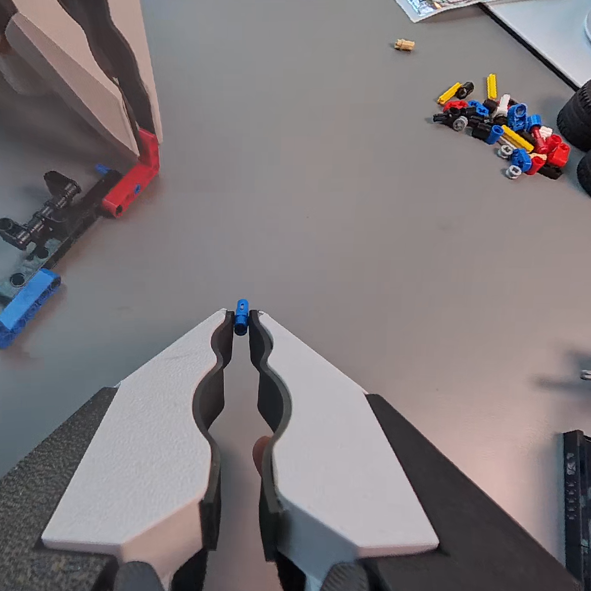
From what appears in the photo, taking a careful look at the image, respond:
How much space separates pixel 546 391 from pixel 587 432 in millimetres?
24

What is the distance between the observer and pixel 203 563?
0.133 metres

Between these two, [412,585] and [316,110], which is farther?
[316,110]

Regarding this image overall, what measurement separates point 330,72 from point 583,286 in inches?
7.78

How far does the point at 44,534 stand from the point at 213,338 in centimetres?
6.5

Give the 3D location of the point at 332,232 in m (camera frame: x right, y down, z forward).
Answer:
(0.017, -0.031, 0.225)

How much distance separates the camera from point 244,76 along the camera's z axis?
0.270 m

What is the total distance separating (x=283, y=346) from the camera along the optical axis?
0.111 metres

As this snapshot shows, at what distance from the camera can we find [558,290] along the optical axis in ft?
0.783

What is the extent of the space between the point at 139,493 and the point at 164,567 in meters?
0.013

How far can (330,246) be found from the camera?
219 mm

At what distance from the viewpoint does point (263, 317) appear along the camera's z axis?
0.126m

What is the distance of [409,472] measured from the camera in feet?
0.246

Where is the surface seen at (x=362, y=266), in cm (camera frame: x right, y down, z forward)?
(3.2, -1.3, 21.8)

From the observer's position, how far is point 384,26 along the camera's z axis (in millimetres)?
327

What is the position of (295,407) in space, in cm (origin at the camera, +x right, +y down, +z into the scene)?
(0.0, 2.5, 8.9)

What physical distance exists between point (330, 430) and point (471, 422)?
5.10 inches

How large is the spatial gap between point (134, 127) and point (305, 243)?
0.322 ft

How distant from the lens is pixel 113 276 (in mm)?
182
